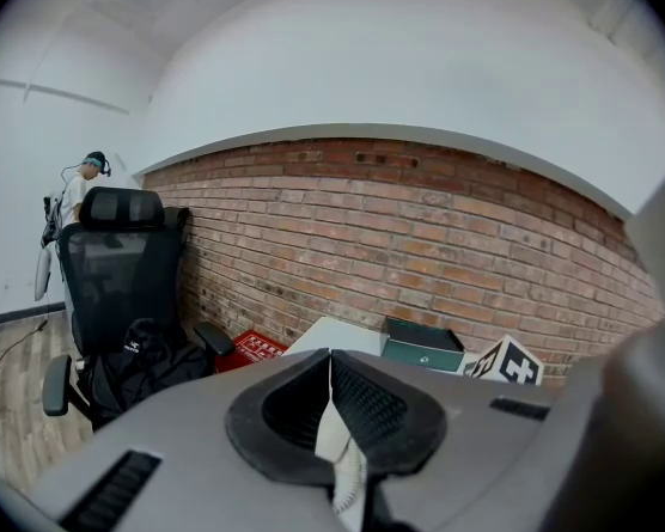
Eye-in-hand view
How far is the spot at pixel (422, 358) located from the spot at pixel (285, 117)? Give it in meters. 0.921 m
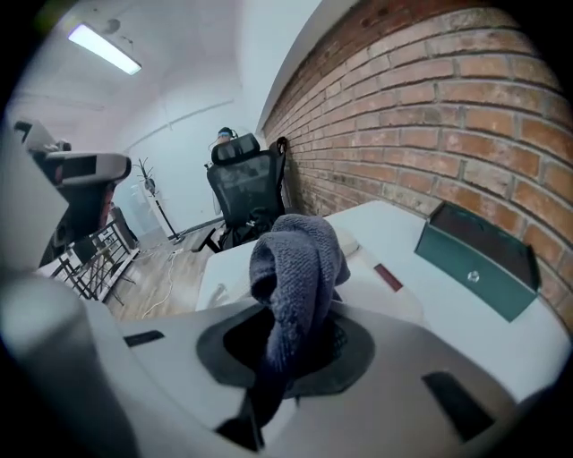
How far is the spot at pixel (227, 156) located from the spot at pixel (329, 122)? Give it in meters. 0.731 m
